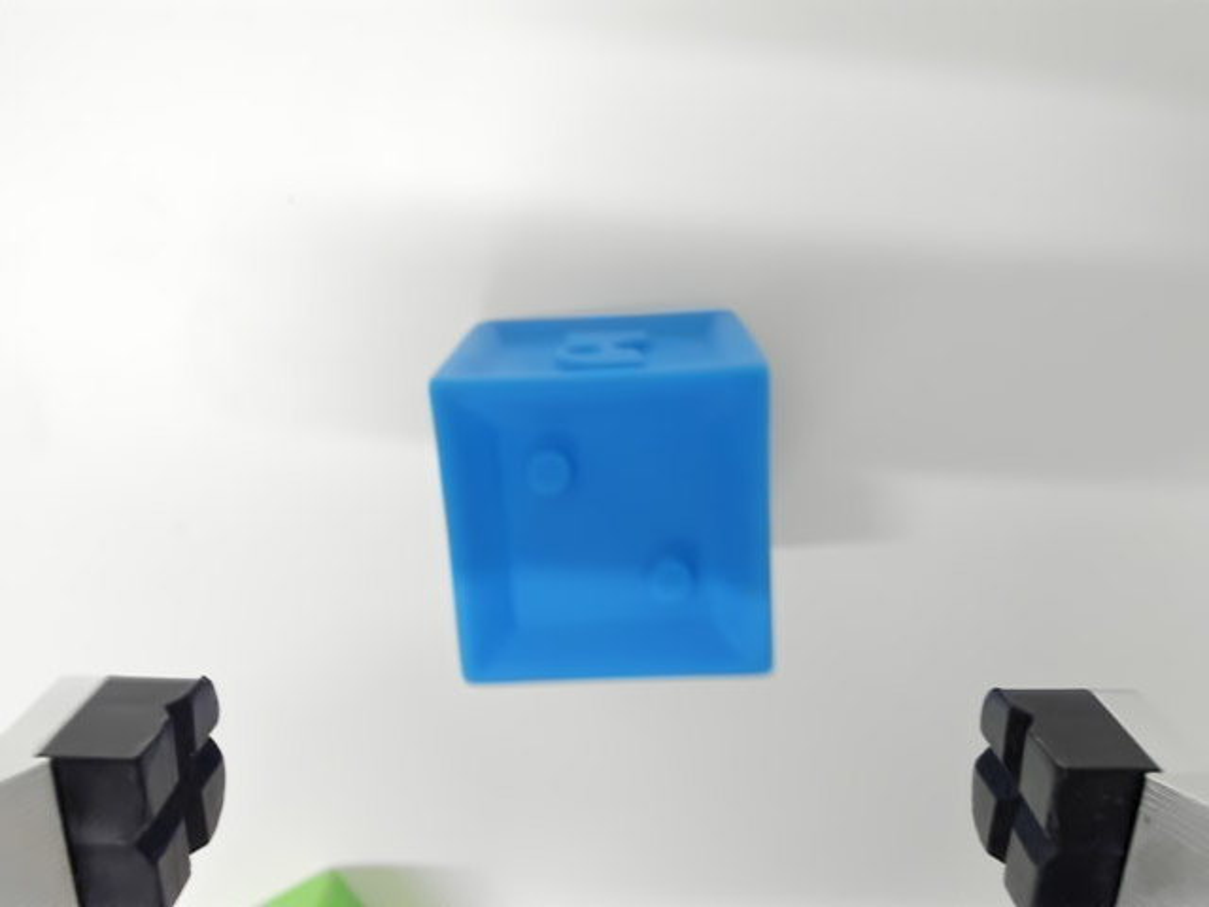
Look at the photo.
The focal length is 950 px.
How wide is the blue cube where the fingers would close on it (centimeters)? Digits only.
5.2
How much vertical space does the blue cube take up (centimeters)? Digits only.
5.1
